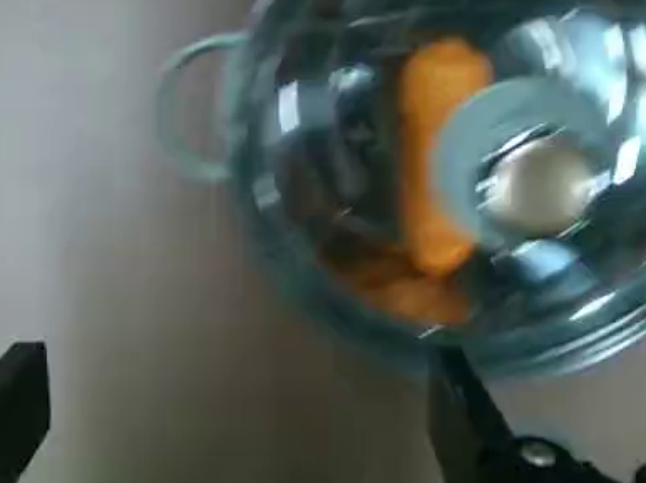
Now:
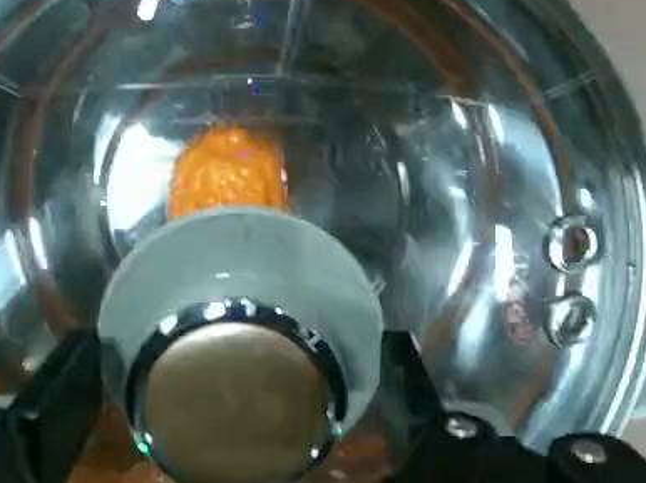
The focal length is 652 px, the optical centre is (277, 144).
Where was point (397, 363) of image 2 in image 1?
on the gripper
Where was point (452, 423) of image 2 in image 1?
on the gripper
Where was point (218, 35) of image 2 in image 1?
out of view
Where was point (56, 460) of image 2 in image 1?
on the gripper
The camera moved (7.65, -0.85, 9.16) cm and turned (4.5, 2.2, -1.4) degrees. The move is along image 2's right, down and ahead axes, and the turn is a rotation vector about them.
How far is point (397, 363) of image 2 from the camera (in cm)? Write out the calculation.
In image 1: it moves with the camera, so can't triangulate
Estimated depth ≈ 12.6 cm
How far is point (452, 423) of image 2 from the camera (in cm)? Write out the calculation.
In image 1: it moves with the camera, so can't triangulate
Estimated depth ≈ 10.2 cm
